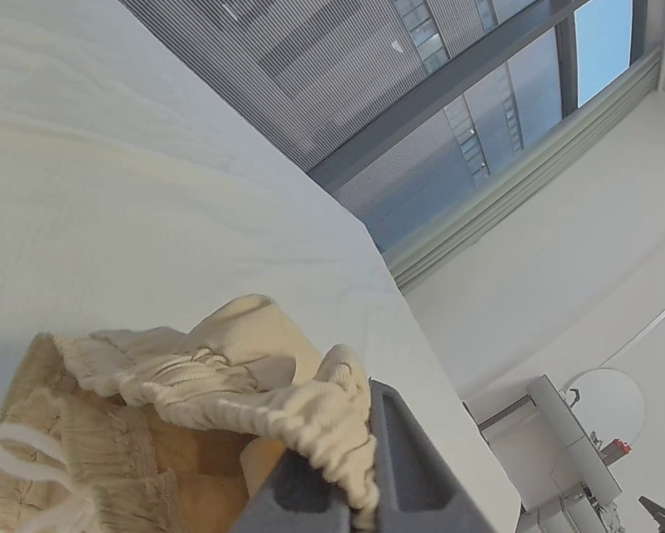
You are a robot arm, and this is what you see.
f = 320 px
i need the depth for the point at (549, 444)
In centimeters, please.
185.5 centimeters
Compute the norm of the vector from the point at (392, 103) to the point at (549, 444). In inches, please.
94.6 inches
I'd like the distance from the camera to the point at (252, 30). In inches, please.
37.3 inches
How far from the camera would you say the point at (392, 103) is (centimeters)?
138.7 centimeters
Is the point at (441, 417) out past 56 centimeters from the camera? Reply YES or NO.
YES
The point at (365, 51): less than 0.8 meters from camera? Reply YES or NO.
NO
